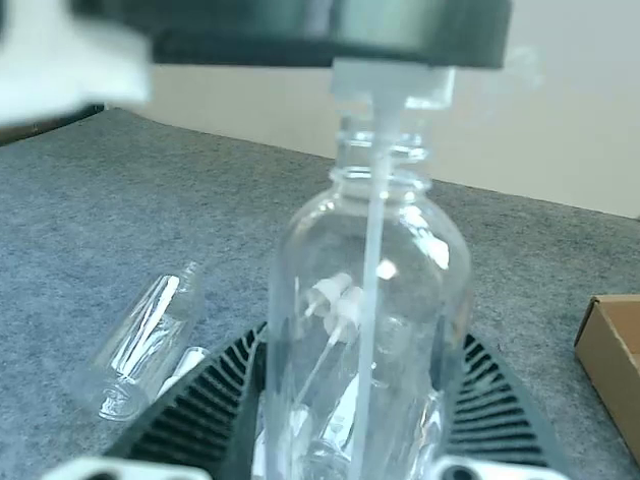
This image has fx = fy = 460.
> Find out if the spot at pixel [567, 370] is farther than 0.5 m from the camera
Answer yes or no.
no
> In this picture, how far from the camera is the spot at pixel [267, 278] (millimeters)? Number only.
345
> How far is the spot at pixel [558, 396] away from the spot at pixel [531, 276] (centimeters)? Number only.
10.9
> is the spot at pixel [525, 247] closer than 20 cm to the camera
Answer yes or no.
no
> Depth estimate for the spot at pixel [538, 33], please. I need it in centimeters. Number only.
36.8
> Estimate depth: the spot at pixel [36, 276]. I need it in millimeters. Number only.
357
